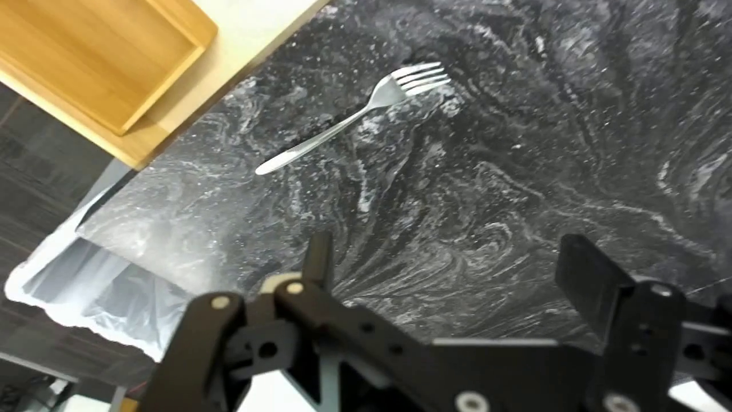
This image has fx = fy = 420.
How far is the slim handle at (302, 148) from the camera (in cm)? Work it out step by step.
Physical size ≈ 11.7 cm
Opposite edges: (256, 174), (363, 115)
Size in the image = √((363 - 256)² + (174 - 115)²) = 122 px
Distance from the camera = focal length · physical size / size in the image = 420 · 11.7 / 122 = 40.3 cm
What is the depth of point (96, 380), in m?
2.40
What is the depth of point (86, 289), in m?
0.83
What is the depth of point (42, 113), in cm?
129.6
